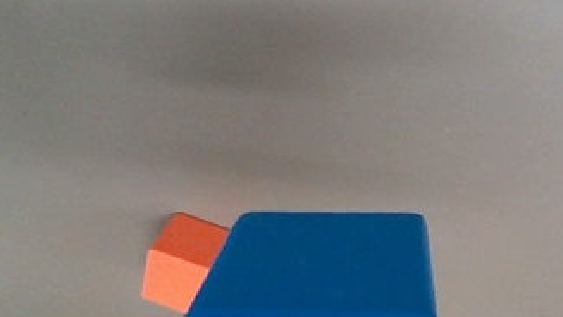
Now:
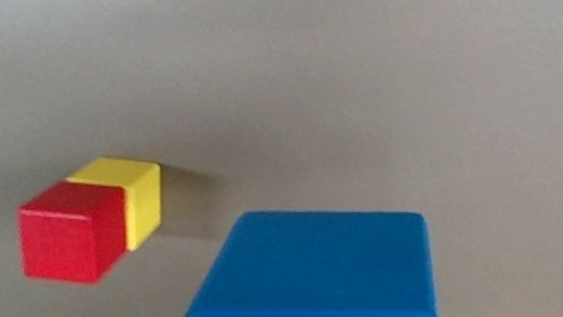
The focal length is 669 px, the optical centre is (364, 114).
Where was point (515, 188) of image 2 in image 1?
[140, 41]
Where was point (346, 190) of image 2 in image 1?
out of view
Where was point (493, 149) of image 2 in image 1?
out of view
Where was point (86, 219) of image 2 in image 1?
out of view
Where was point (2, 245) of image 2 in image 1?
out of view
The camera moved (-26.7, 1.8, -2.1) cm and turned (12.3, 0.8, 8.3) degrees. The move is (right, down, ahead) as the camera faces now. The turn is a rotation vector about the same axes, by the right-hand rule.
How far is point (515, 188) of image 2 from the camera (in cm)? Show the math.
Match in image 1: (140, 41)
Lens distortion: small
With the camera's turn undone = (140, 41) rotated by (-12.3, -0.8, -8.3) degrees = (131, 219)
Disparity in x = 131 - 515 = -384 px
Pixels from centre = 131 - 364 = -233 px
Depth = (focal length * move right - pixels from centre * move ahead) / disparity = (669 * (-26.7) - (-233) * (-2.1)) / (-384) = (-17862.3 - 489.3) / (-384) = -18351.6 / (-384) = 47.8 cm
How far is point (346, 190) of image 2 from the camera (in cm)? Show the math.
Match in image 1: out of view, so can't triangulate
Depth ≈ 49.0 cm
